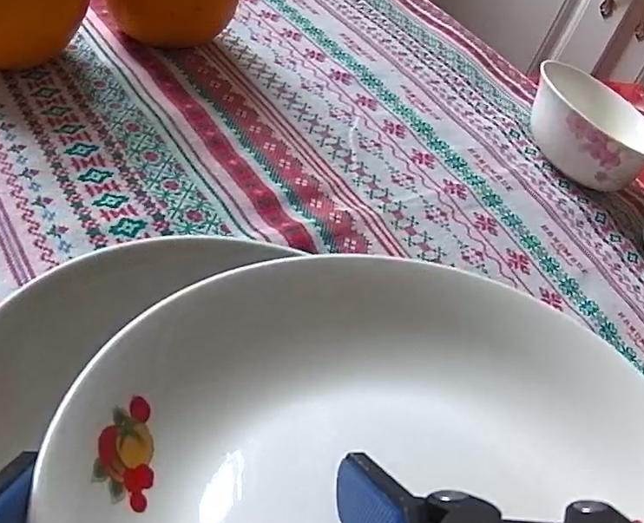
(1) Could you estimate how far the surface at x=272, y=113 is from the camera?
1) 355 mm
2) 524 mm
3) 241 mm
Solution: 1)
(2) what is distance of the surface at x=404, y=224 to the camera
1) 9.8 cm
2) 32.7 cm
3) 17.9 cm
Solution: 2)
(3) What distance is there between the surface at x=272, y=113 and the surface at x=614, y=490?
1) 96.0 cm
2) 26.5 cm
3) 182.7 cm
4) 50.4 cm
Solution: 2)
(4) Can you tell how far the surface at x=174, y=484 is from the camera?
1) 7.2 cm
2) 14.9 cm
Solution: 2)
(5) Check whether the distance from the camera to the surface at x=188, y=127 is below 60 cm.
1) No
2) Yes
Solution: 2)
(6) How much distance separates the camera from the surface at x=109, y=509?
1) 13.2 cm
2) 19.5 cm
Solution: 1)
